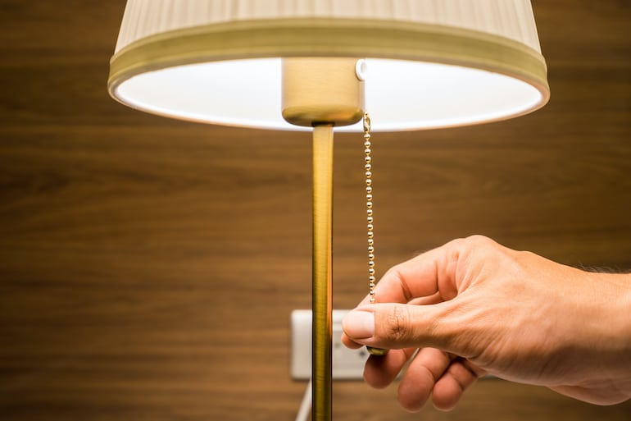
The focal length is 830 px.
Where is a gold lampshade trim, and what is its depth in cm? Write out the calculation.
Position in the image: (331, 44)
Edge pixels: (115, 54), (544, 61)
Span in pixels = √((544 − 115)² + (61 − 54)²) = 429 px
Physical span ≈ 21.6 cm
Distance = focal length × physical span ÷ span in pixels = 830 × 21.6 ÷ 429 = 41.8 cm
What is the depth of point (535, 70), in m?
0.458
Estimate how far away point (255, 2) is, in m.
0.417
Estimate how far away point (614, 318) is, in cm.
56.5
